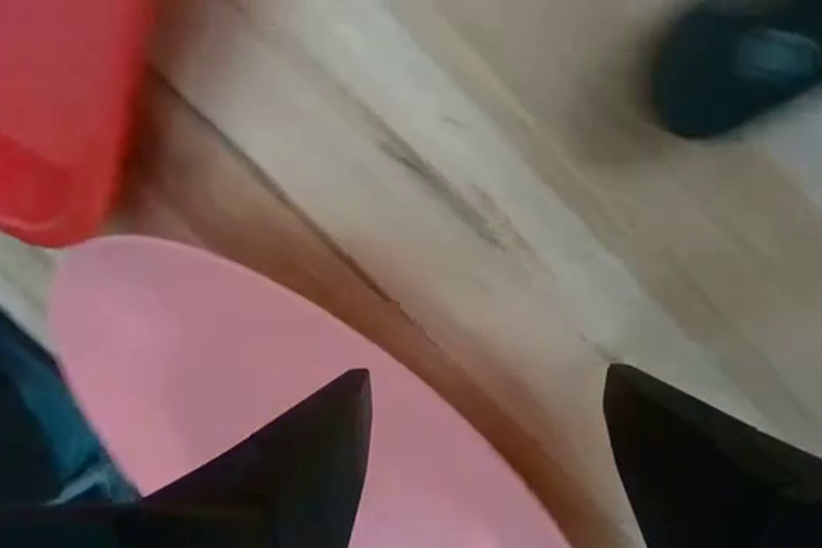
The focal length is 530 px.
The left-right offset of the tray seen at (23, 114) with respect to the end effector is fifteen centimetres to the left.
